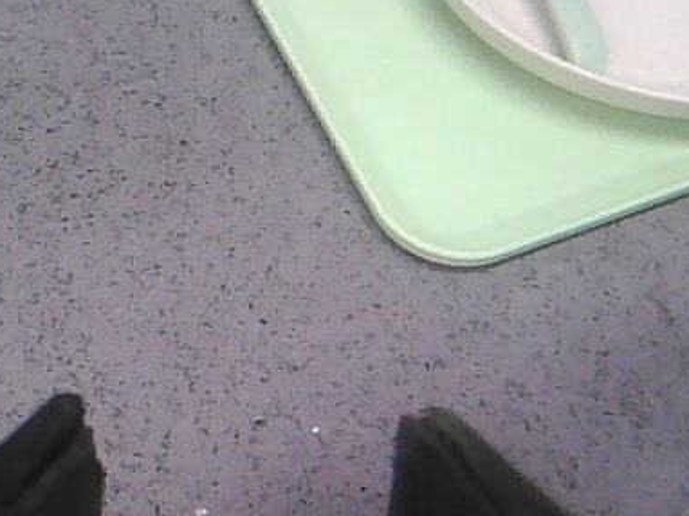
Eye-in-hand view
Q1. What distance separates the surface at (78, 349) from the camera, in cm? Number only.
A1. 29.5

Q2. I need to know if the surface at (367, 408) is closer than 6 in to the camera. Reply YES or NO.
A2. NO

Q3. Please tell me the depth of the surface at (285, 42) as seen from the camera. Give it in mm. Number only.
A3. 366

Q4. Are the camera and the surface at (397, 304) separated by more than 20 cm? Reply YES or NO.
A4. YES

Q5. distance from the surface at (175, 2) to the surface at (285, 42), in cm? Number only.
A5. 6.0

